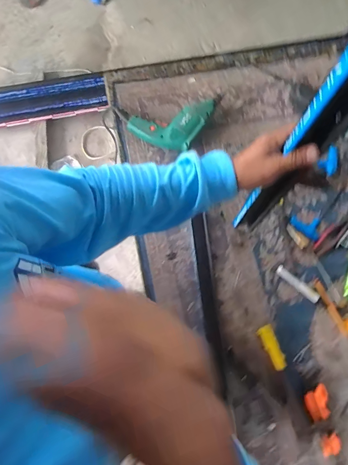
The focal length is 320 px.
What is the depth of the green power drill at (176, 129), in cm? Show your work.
Opposite edges: (126, 122), (221, 99)
Physical size parallel to the image plane ≈ 26.0 cm
Apparent size = √((221 − 126)² + (122 − 99)²) = 98 px
Depth = focal length × physical size ÷ apparent size = 320 × 26.0 ÷ 98 = 84.9 cm
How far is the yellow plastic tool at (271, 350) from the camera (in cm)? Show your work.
Opposite edges: (262, 326), (282, 371)
Physical size parallel to the image plane ≈ 11.1 cm
Apparent size = √((282 − 262)² + (371 − 326)²) = 49 px
Depth = focal length × physical size ÷ apparent size = 320 × 11.1 ÷ 49 = 72.5 cm
